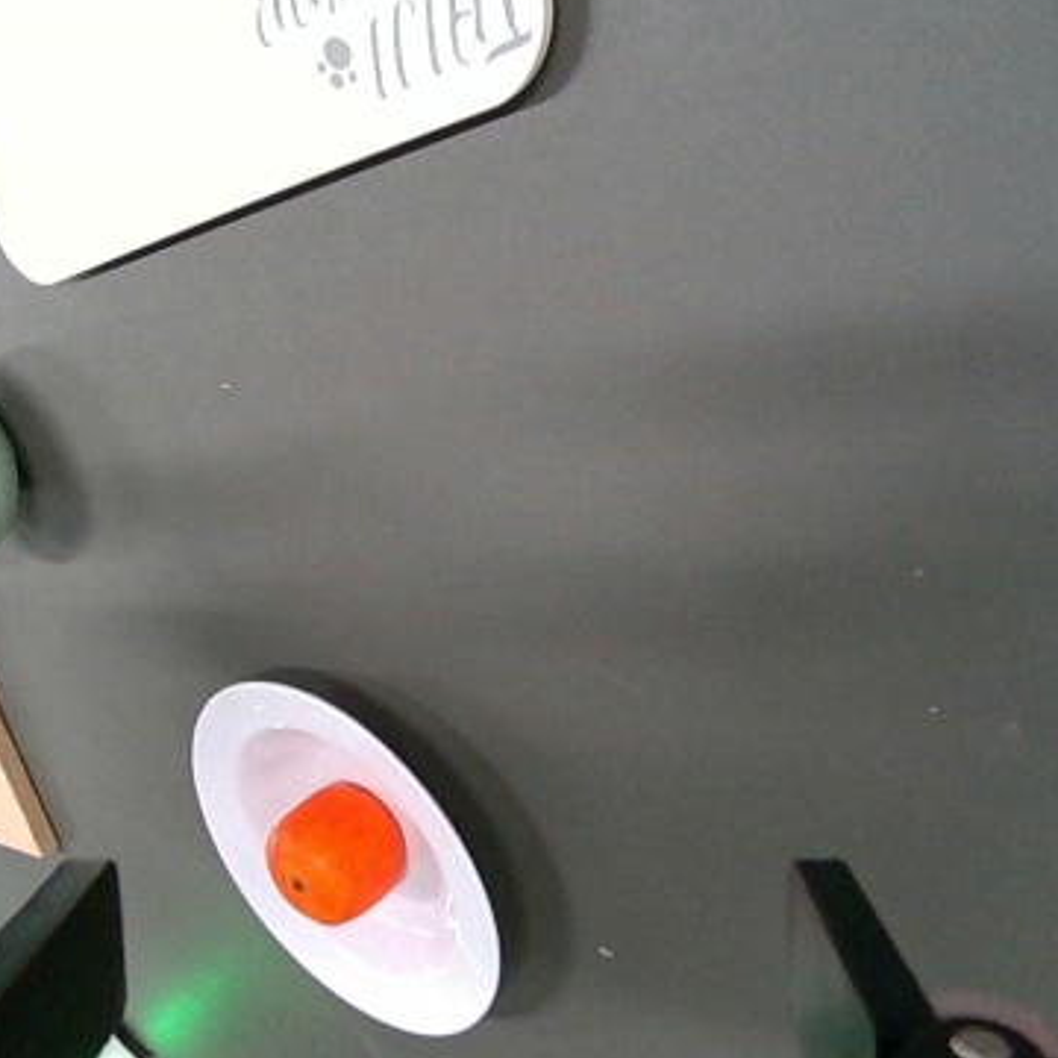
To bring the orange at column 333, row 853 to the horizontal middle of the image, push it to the right.
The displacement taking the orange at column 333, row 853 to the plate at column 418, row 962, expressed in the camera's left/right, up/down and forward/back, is 2 in to the right, 3 in down and 2 in forward.
